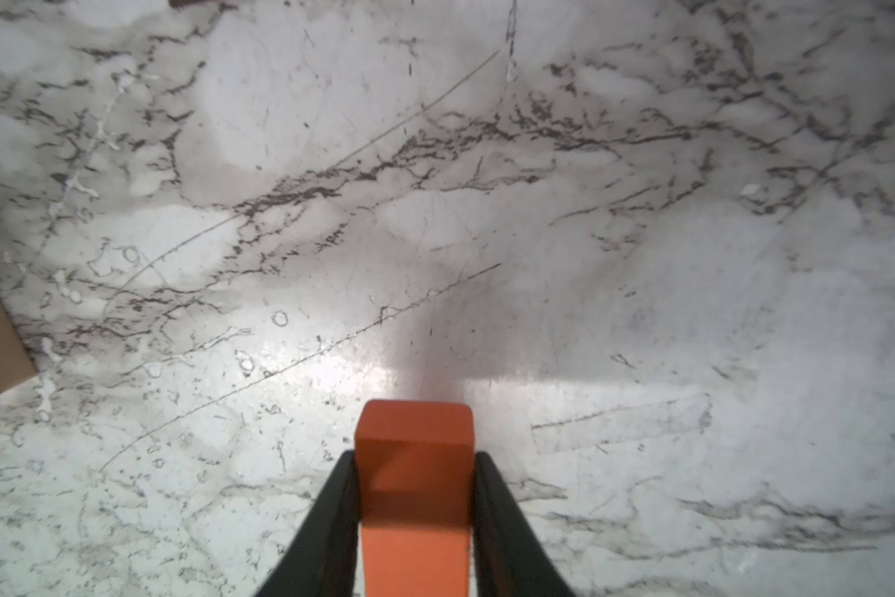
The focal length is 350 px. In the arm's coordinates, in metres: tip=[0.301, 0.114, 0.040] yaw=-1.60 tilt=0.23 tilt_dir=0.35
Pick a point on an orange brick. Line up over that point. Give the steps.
Orange brick: pixel (413, 493)
Spot straight below the gripper: (413, 473)
Error right in the image ≈ 0.001 m
Error up in the image ≈ 0.003 m
Image right, in the arm's axes = (cos(yaw), sin(yaw)) = (cos(-1.60), sin(-1.60)) = (-0.029, -1.000)
Image up, in the arm's axes = (-sin(yaw), cos(yaw)) = (1.000, -0.029)
Move = error right · image right + error up · image up = 0.001 · (-0.029, -1.000) + 0.003 · (1.000, -0.029) = (0.003, -0.001) m
Target = tip + move = (0.301, 0.114) + (0.003, -0.001) = (0.304, 0.113) m
Length of the move = √(0.003² + (-0.001)²) = 0.003 m
Lined up before moving (within 0.02 m)? 0.003 < 0.02, so yes
